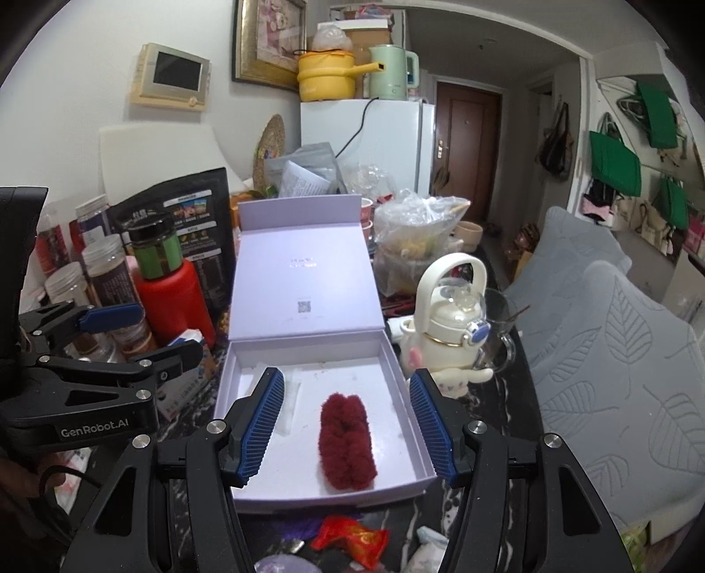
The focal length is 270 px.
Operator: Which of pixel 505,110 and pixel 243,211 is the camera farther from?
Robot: pixel 505,110
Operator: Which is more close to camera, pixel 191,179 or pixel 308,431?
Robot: pixel 308,431
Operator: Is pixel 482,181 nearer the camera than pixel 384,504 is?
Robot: no
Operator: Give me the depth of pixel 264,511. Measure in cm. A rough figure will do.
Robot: ~21 cm
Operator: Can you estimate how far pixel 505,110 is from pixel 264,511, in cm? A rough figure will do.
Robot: ~408 cm
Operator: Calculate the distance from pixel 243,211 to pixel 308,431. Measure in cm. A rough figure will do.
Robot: ~37 cm
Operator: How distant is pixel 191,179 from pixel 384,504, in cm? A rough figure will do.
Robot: ~53 cm
